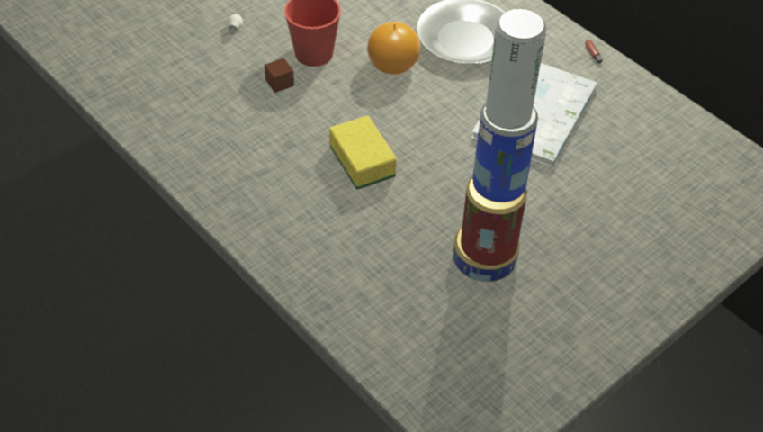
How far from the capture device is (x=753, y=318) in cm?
235.8

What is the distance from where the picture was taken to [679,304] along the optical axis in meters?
1.44

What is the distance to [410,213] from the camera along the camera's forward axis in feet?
5.01

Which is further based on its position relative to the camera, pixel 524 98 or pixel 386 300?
pixel 386 300

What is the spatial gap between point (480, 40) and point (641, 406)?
2.950ft

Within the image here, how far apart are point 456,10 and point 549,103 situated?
0.25m

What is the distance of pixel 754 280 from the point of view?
7.534 feet

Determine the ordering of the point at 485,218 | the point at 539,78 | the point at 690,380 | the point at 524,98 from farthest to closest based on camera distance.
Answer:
the point at 690,380 > the point at 539,78 > the point at 485,218 > the point at 524,98

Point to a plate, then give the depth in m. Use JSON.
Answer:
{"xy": [460, 30], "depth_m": 1.770}

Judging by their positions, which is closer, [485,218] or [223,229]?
[485,218]

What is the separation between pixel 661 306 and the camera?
1435 millimetres

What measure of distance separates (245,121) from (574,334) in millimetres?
573

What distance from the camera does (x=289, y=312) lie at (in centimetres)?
141.7

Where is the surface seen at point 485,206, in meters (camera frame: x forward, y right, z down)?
(1.346, 0.125, -0.011)

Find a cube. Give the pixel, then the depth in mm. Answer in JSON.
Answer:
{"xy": [279, 75], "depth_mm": 1652}

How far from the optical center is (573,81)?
1683mm

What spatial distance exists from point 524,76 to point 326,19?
1.942 feet

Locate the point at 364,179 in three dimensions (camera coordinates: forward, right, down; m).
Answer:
(1.542, -0.023, -0.050)

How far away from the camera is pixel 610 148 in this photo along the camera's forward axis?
1615 mm
